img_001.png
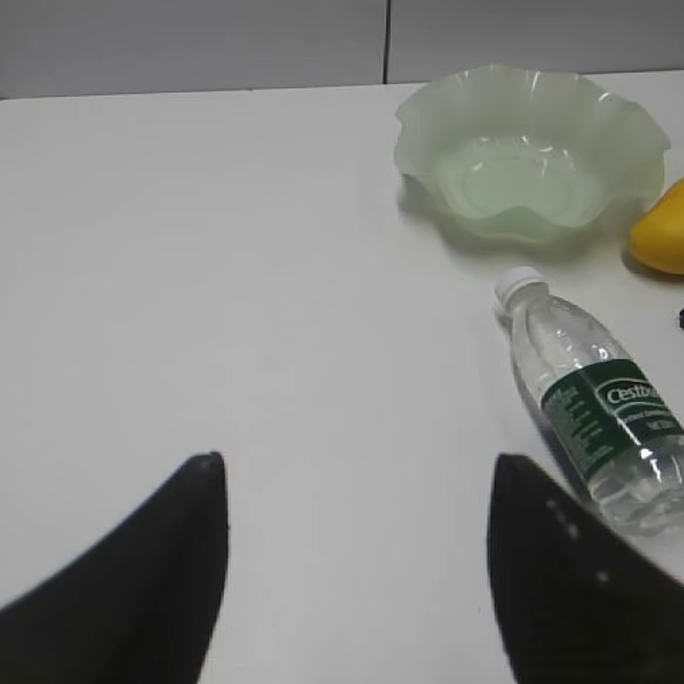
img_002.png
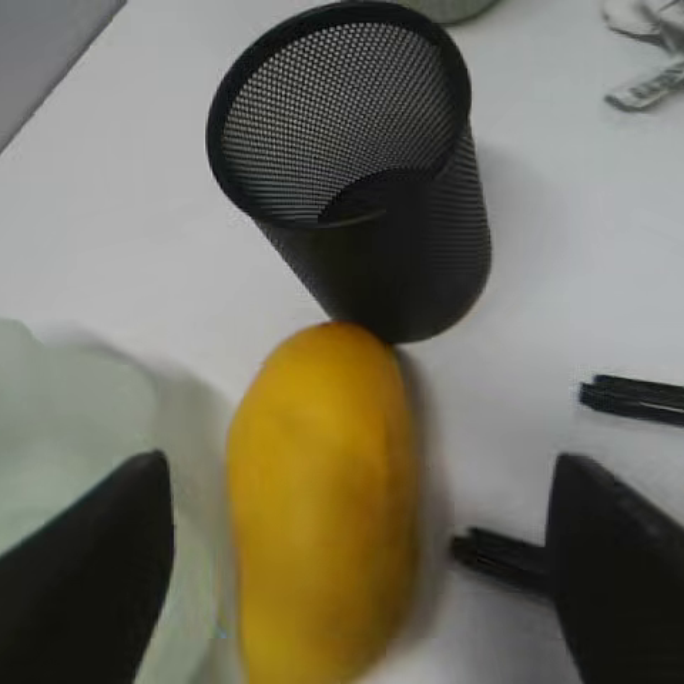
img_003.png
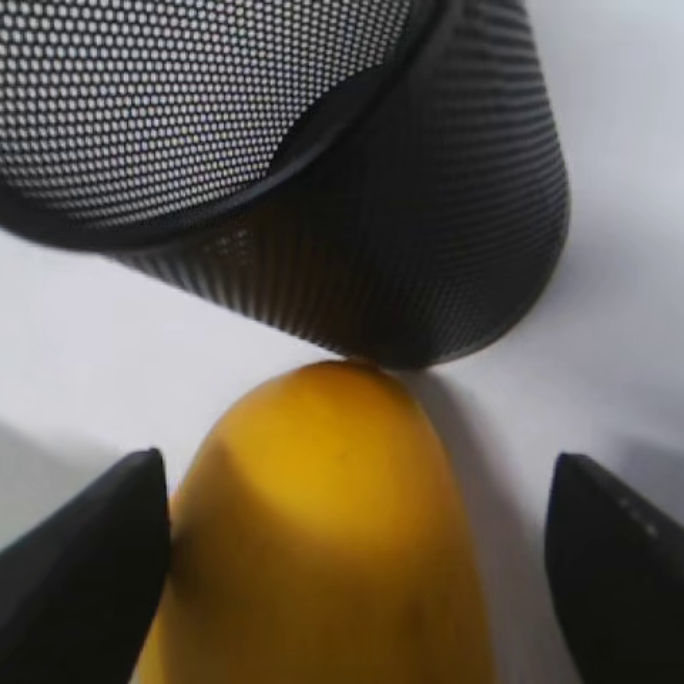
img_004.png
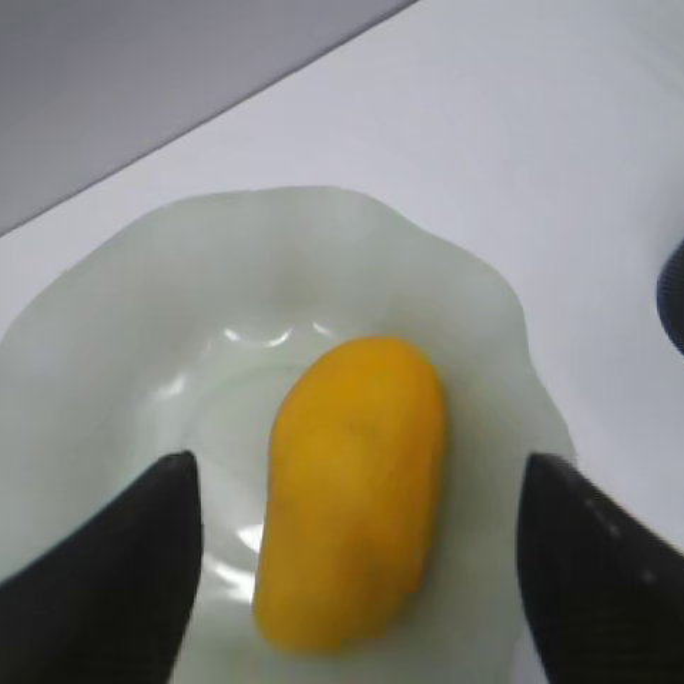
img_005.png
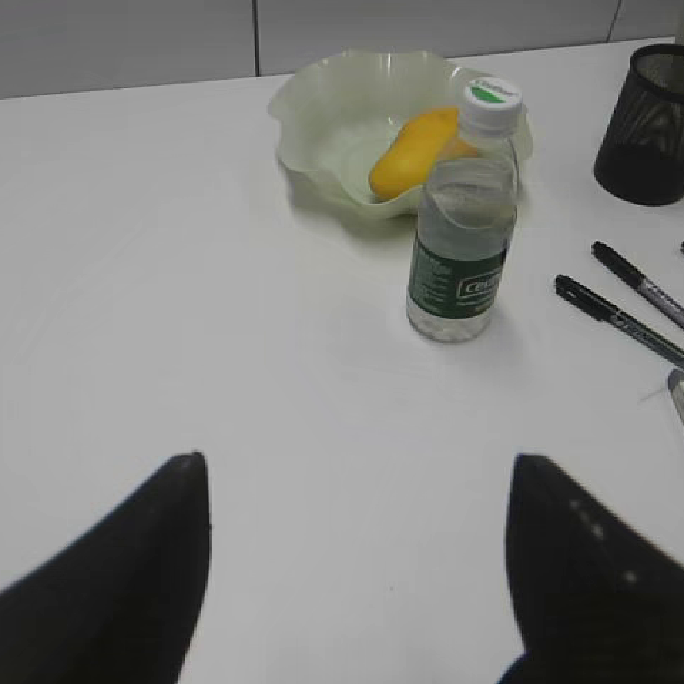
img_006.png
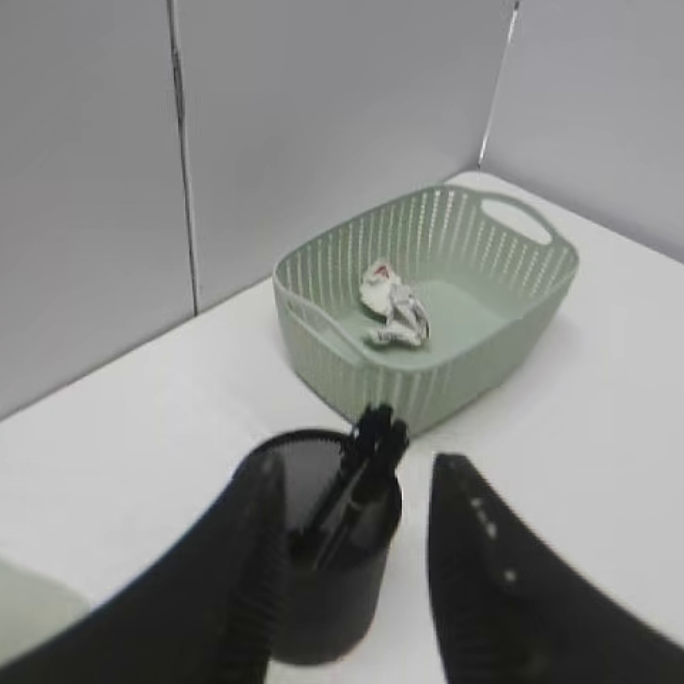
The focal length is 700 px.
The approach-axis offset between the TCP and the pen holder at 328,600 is 0.144 m.
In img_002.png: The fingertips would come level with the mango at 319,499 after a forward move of 0.076 m.
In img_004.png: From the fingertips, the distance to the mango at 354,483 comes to 0.117 m.
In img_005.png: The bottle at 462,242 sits 0.302 m from the gripper's fingertips.
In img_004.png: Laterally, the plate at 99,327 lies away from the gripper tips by 0.101 m to the left.
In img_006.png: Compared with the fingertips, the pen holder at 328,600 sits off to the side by 0.009 m to the left.
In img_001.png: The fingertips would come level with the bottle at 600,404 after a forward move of 0.232 m.
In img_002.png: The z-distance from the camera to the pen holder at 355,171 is 0.293 m.
